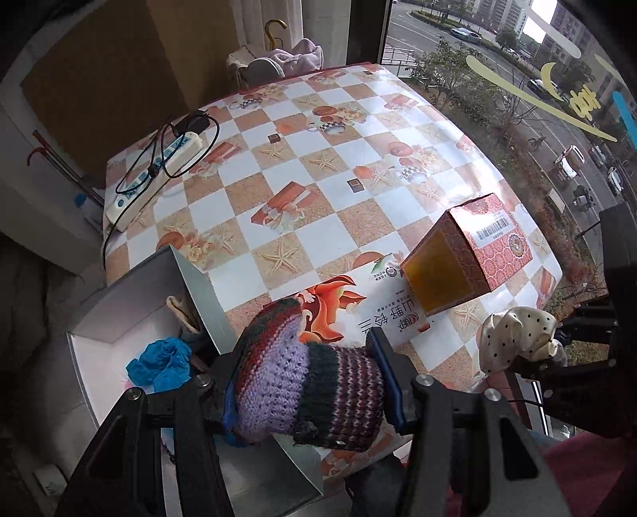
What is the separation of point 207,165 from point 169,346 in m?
0.326

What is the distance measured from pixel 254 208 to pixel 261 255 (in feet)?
0.256

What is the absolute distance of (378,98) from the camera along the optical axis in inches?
17.62

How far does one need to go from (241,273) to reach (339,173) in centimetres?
21.9

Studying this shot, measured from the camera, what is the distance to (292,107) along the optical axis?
432mm

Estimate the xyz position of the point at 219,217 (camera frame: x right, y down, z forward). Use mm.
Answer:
(-139, -81, 344)

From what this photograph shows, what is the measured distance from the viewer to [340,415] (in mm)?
77

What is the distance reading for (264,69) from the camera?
0.514 meters

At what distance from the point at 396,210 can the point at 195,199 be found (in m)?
0.317

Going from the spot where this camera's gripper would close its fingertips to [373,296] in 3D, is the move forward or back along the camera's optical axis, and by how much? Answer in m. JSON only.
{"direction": "forward", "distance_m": 0.107}

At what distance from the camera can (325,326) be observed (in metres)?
0.227

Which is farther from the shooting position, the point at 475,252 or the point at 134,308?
the point at 134,308

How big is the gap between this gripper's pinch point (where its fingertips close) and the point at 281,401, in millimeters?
53

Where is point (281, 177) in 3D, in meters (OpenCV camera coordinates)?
(-0.049, -0.148, 0.366)

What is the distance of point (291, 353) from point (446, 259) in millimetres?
176

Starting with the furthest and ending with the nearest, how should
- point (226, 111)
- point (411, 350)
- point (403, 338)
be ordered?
point (226, 111)
point (411, 350)
point (403, 338)

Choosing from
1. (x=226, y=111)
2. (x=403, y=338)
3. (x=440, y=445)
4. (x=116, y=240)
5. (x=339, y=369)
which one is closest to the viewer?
(x=440, y=445)

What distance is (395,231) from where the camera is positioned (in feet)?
1.099

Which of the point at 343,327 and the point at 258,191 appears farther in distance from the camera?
the point at 258,191

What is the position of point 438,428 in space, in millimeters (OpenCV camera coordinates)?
(36, 45, 53)

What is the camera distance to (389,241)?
0.329 m

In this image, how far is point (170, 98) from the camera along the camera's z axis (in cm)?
58.9

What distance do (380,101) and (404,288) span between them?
45.6 cm

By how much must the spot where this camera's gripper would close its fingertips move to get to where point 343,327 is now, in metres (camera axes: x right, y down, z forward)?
(0.030, 0.019, 0.096)

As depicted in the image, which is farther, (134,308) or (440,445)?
(134,308)

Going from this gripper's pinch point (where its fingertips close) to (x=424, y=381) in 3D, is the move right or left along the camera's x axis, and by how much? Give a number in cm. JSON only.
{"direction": "right", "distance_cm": 4.1}

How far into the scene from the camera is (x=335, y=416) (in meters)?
0.077
